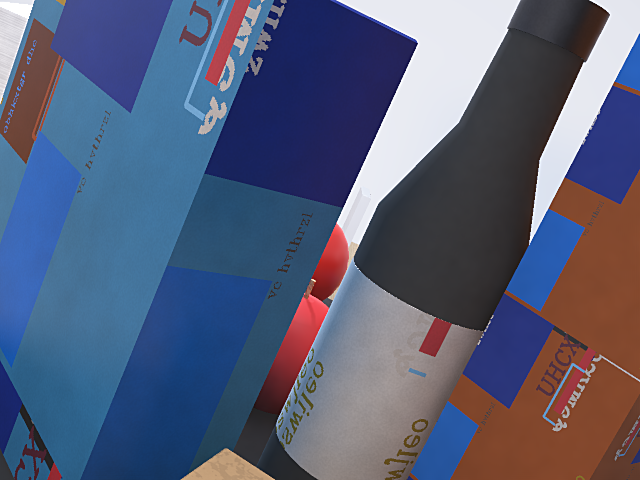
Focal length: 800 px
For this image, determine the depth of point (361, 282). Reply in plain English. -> Around 287 mm.
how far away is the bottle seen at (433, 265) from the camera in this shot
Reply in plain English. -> Somewhere near 271 mm.
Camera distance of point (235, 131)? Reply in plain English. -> It's roughly 227 mm from the lens.
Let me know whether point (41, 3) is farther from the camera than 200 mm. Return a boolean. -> true
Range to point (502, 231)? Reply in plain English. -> The depth is 273 mm.
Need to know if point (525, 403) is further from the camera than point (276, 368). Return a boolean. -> false
